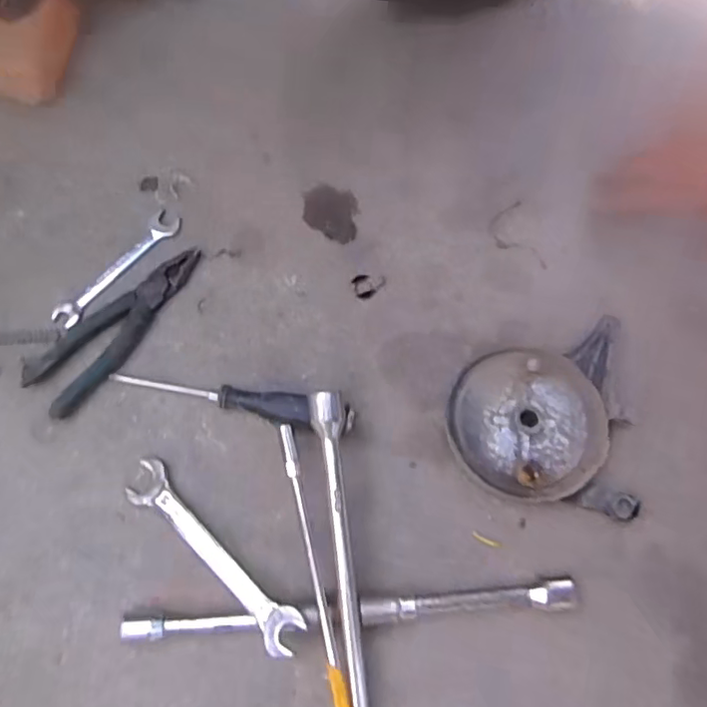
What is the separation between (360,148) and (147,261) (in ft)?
0.772

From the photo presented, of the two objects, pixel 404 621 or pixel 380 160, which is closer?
pixel 404 621

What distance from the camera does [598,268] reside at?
566mm

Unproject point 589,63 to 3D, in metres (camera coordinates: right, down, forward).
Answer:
(0.230, -0.287, 0.599)

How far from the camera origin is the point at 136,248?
1.762 feet

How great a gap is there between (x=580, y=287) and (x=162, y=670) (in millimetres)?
484

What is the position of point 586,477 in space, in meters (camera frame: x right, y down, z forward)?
(0.189, 0.100, 0.507)

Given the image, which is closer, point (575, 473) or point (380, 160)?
point (575, 473)

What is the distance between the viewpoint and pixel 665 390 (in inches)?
21.36

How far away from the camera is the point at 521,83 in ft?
1.966

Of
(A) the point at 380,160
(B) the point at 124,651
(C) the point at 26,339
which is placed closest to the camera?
(B) the point at 124,651

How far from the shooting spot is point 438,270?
0.558m

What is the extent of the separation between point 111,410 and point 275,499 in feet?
0.538

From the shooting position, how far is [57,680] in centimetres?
45.2

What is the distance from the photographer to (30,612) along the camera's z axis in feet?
1.524

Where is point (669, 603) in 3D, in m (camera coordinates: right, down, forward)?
(0.249, 0.198, 0.501)

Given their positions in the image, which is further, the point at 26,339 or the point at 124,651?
the point at 26,339

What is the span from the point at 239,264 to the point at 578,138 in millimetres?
347

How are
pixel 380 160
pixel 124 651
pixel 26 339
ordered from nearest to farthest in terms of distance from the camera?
pixel 124 651
pixel 26 339
pixel 380 160

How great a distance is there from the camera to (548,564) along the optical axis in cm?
49.8

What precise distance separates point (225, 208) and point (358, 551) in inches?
13.05

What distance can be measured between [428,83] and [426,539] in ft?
1.431

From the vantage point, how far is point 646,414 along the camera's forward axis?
1.747 ft
